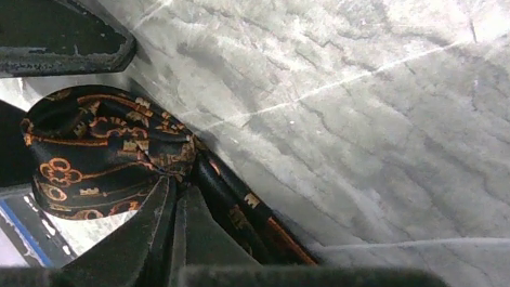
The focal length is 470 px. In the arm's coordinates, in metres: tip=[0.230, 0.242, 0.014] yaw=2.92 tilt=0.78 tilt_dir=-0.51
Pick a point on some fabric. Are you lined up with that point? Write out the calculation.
Fabric: pixel (106, 143)
Spot straight below the gripper: (193, 178)
Error right in the image ≈ -0.016 m
Error up in the image ≈ 0.018 m
Image right, in the arm's axes = (cos(yaw), sin(yaw)) = (cos(2.92), sin(2.92)) = (-0.976, 0.220)
Image up, in the arm's axes = (-sin(yaw), cos(yaw)) = (-0.220, -0.976)
Move = error right × image right + error up × image up = -0.016 × (-0.976, 0.220) + 0.018 × (-0.220, -0.976) = (0.012, -0.021) m
Goal = tip + move = (0.230, 0.242) + (0.012, -0.021) = (0.242, 0.221) m
Length of the move = √(0.012² + (-0.021)²) = 0.024 m
Lined up (within 0.02 m)? 0.024 ≥ 0.02, so no
